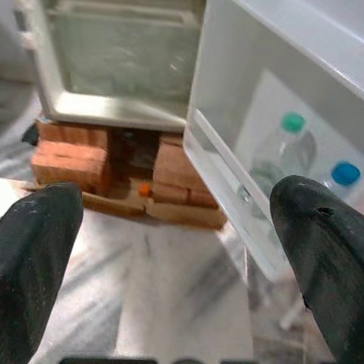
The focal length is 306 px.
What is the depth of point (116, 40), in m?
0.73
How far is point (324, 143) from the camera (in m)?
0.39
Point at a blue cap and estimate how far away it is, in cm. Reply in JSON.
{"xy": [345, 172], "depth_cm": 35.4}
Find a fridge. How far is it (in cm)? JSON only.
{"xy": [118, 111], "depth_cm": 82.1}
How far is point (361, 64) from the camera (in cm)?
30.4
